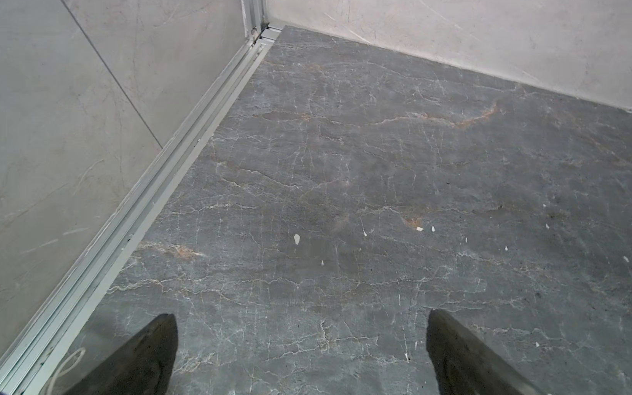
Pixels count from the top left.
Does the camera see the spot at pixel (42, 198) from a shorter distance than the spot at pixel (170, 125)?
yes
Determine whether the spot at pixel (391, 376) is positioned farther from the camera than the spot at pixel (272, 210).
no
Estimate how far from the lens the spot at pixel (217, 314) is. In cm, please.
Roughly 23.1 centimetres from the viewpoint.
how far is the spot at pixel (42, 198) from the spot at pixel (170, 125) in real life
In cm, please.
Roughly 17.0 centimetres.
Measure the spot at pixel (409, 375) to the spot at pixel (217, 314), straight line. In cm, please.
About 16.9 centimetres.
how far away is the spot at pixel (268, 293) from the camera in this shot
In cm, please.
The spot at pixel (268, 293) sits about 24.1 centimetres away.
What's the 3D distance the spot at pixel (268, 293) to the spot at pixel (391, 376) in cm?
Approximately 12.0 centimetres.
